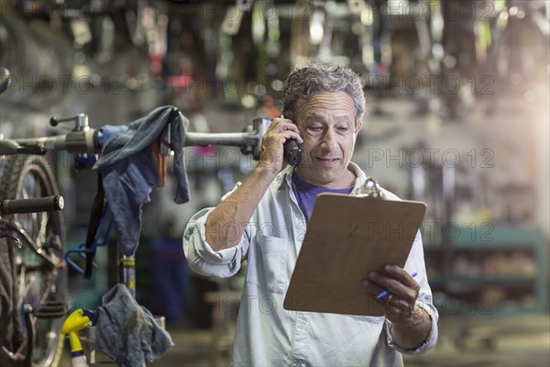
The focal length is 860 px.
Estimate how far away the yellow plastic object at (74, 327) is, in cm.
281.8
